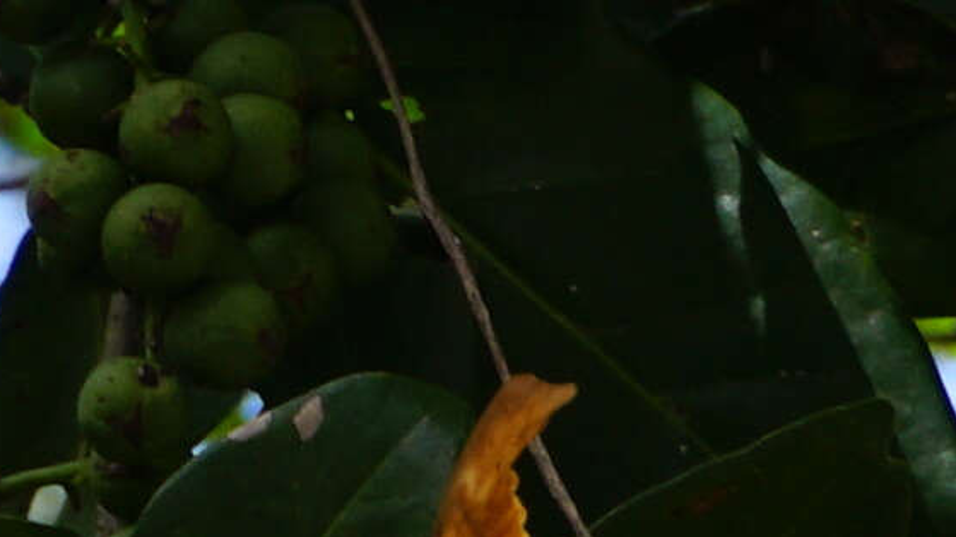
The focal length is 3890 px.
The green fruit at (224, 334) is approximately 11 mm in width.
